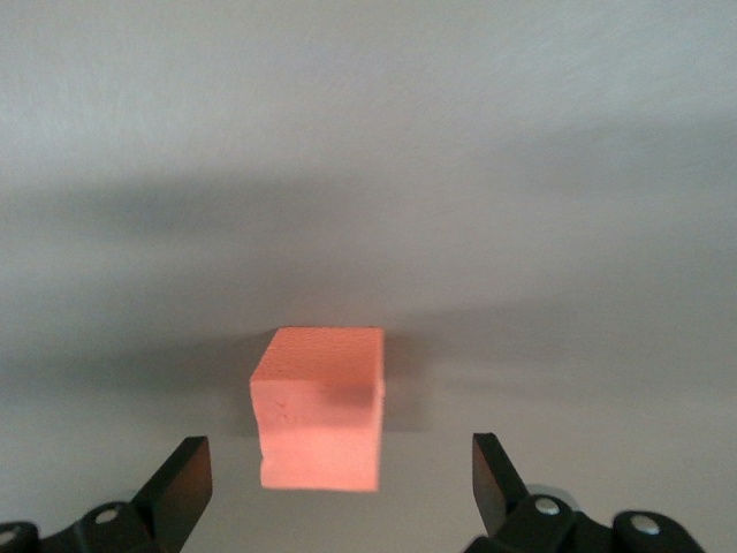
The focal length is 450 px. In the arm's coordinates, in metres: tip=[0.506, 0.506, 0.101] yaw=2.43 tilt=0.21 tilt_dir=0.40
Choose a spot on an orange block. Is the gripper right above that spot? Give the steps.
Orange block: pixel (318, 377)
Going straight down, the gripper lands at: (353, 389)
Offset right in the picture ≈ -0.016 m
Offset up in the picture ≈ 0.003 m
Picture right, in the arm's axes = (cos(yaw), sin(yaw)) = (cos(2.43), sin(2.43)) = (-0.757, 0.653)
Picture up, in the arm's axes = (-sin(yaw), cos(yaw)) = (-0.653, -0.757)
Move = offset right * picture right + offset up * picture up = -0.016 * (-0.757, 0.653) + 0.003 * (-0.653, -0.757) = (0.010, -0.013) m
Target = tip + move = (0.506, 0.506) + (0.010, -0.013) = (0.516, 0.493) m
Distance to move = sqrt(0.010^2 + (-0.013)^2) = 0.016 m
Lined up (within 0.02 m)? 0.016 < 0.02, so yes
